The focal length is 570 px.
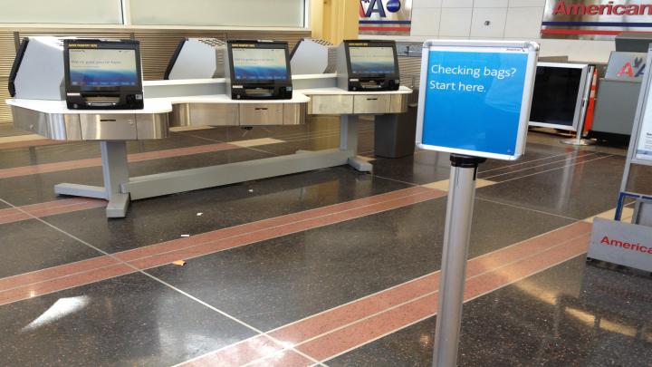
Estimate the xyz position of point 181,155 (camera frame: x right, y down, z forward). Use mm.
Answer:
(-1721, -334, 6832)

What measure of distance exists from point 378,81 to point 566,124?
412 cm

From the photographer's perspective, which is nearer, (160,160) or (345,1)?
(160,160)

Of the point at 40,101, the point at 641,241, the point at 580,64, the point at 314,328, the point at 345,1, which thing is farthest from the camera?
the point at 345,1

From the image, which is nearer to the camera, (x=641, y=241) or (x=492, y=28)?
(x=641, y=241)

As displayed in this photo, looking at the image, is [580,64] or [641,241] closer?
[641,241]

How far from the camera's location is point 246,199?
16.8ft

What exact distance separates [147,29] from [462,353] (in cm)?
801

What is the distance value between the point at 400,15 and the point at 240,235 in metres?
10.1

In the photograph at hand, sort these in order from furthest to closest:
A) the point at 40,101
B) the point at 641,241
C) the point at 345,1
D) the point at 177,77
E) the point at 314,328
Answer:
the point at 345,1, the point at 177,77, the point at 40,101, the point at 641,241, the point at 314,328

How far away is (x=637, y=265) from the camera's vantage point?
373 cm

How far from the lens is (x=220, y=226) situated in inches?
174

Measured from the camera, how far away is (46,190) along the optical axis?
5.20 m

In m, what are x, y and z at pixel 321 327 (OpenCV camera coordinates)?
(-0.02, 0.73, 2.93)

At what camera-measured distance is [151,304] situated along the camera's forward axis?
3.14 m

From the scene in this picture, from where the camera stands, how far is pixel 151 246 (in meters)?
3.96

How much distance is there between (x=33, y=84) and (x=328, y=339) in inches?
134

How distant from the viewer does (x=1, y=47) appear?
804cm

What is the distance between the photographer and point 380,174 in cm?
620

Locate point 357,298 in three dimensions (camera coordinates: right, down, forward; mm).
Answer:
(177, 653, 3258)

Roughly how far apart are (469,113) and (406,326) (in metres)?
1.49

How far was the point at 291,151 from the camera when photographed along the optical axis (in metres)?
7.22

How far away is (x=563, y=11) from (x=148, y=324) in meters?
9.85
